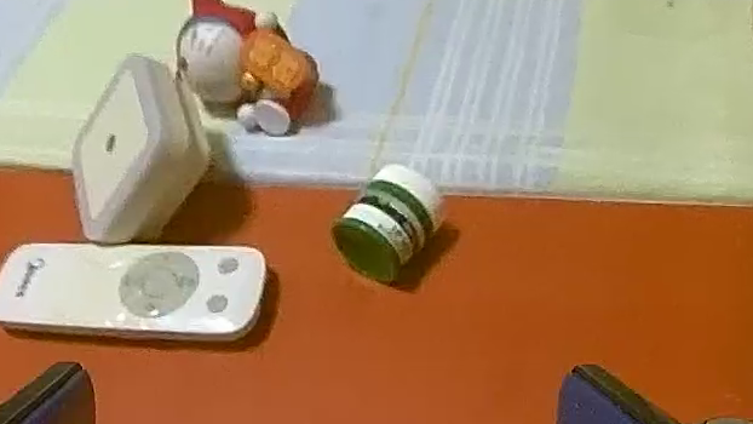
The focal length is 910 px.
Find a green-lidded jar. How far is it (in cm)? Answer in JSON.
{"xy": [392, 217], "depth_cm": 32.7}
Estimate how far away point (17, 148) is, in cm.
43.7
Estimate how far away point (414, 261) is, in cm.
34.4
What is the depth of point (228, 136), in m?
0.411
